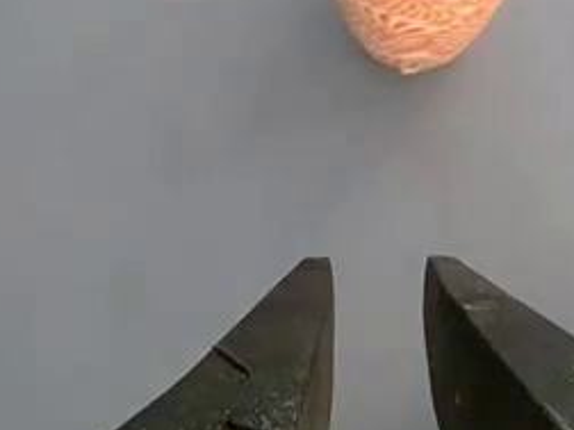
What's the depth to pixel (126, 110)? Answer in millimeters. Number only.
372

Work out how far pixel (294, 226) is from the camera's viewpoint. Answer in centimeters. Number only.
35.0

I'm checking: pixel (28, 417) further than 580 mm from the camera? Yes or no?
No.

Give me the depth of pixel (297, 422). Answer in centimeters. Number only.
6.7

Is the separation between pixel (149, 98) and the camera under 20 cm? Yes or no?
No.

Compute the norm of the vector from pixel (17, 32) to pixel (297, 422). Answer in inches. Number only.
14.5

